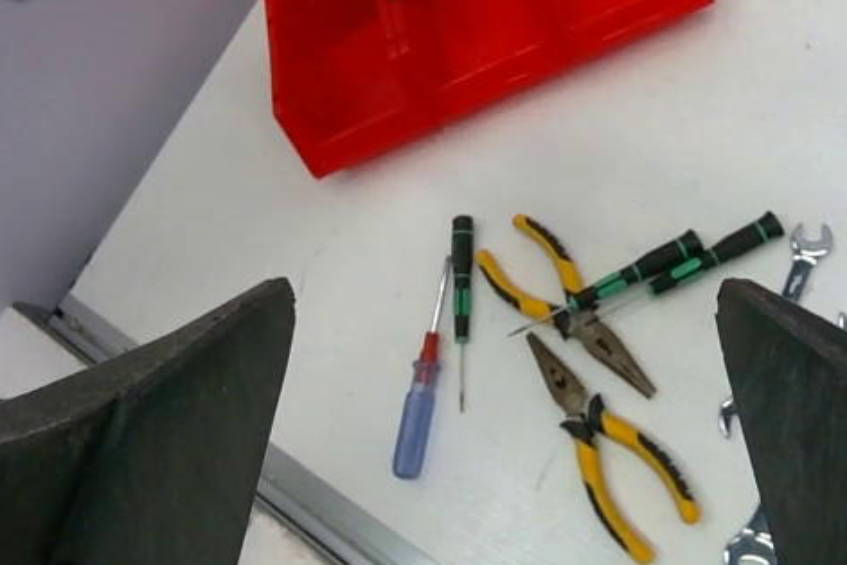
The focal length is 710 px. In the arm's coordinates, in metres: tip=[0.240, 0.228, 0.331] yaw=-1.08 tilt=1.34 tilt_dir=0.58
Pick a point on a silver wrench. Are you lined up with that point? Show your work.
Silver wrench: at (808, 249)
Going straight down, the gripper lands at: (708, 471)
Error right in the image ≈ 0.083 m
Error up in the image ≈ 0.132 m
Image right, in the arm's axes = (cos(yaw), sin(yaw)) = (cos(-1.08), sin(-1.08)) = (0.471, -0.882)
Image up, in the arm's axes = (-sin(yaw), cos(yaw)) = (0.882, 0.471)
Move = error right × image right + error up × image up = 0.083 × (0.471, -0.882) + 0.132 × (0.882, 0.471) = (0.156, -0.011) m
New position = tip + move = (0.240, 0.228) + (0.156, -0.011) = (0.396, 0.217) m
Distance to move = √(0.156² + (-0.011)²) = 0.156 m
Lined up (within 0.02 m)? 0.156 ≥ 0.02, so no
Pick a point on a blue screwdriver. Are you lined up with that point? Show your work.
Blue screwdriver: at (419, 400)
Going straight down, the gripper lands at: (708, 471)
Error right in the image ≈ -0.193 m
Error up in the image ≈ 0.057 m
Image right, in the arm's axes = (cos(yaw), sin(yaw)) = (cos(-1.08), sin(-1.08)) = (0.471, -0.882)
Image up, in the arm's axes = (-sin(yaw), cos(yaw)) = (0.882, 0.471)
Move = error right × image right + error up × image up = -0.193 × (0.471, -0.882) + 0.057 × (0.882, 0.471) = (-0.041, 0.197) m
New position = tip + move = (0.240, 0.228) + (-0.041, 0.197) = (0.199, 0.425) m
Distance to move = √((-0.041)² + 0.197²) = 0.201 m
Lined up (within 0.02 m)? 0.201 ≥ 0.02, so no
